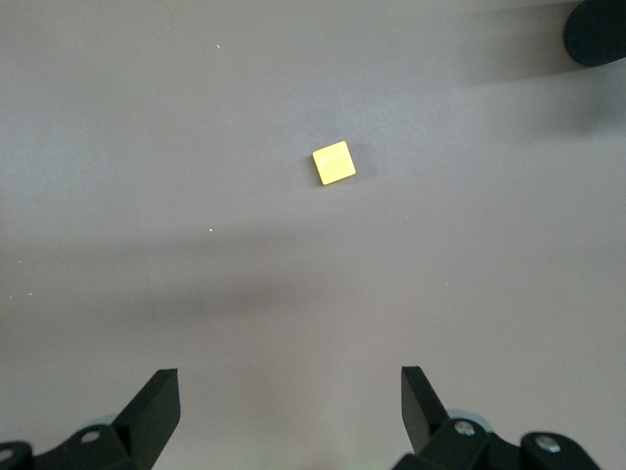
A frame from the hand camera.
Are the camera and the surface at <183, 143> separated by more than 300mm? Yes
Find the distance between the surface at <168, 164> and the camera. 583mm, roughly.
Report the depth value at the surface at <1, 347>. Close to 631mm.
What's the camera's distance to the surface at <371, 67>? It's 565mm away.
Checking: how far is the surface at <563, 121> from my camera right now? Around 583mm.
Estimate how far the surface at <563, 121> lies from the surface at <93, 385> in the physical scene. Somewhere around 886mm.
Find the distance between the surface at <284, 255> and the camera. Close to 612mm.
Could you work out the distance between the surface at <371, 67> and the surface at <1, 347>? Close to 755mm.
